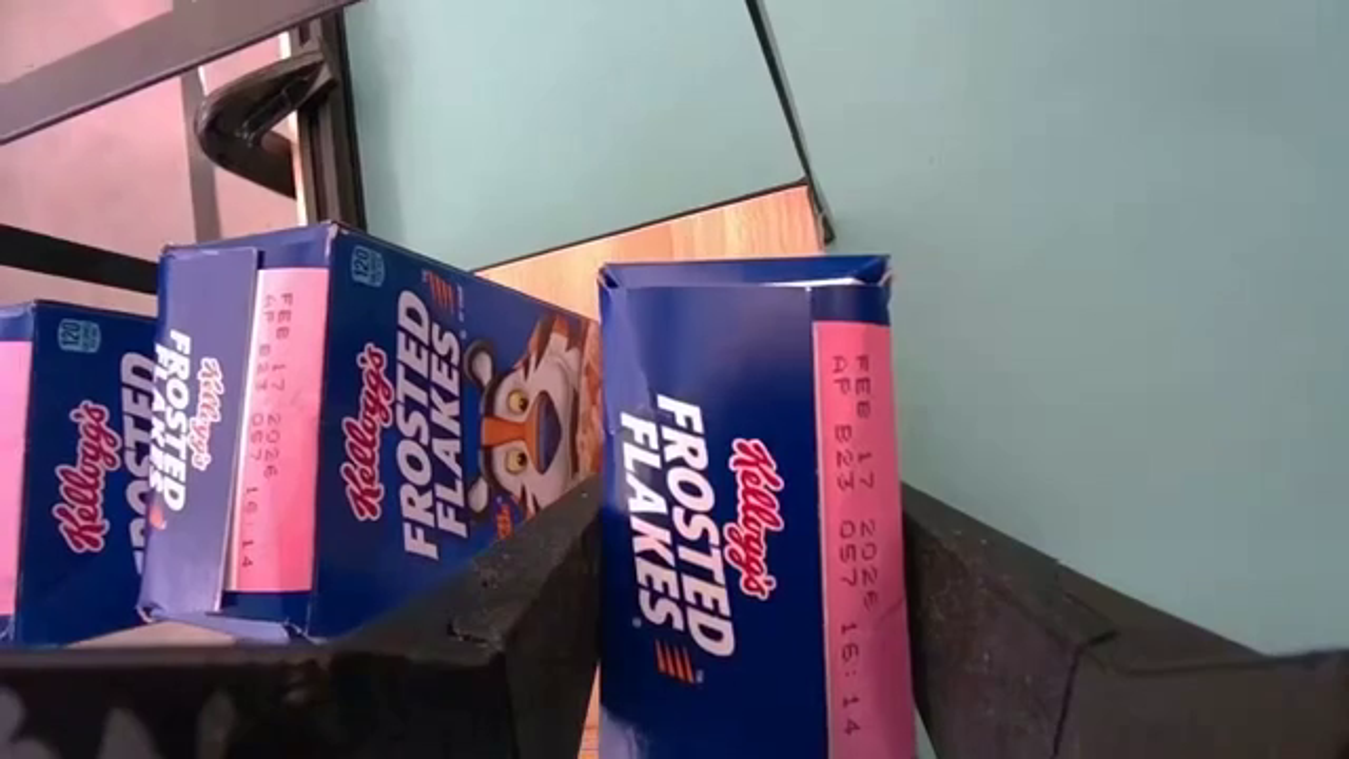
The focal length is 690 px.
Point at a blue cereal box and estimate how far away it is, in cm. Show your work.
Pixel: (755, 629)
Edges: (603, 508), (898, 508)
Apparent span = 898 - 603 = 295 px
Physical span ~ 3.7 cm
Depth = focal length * physical span / apparent span = 690 * 3.7 / 295 = 8.7 cm
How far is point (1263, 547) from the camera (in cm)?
20.6
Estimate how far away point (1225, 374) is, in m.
0.212
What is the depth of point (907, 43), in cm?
24.8
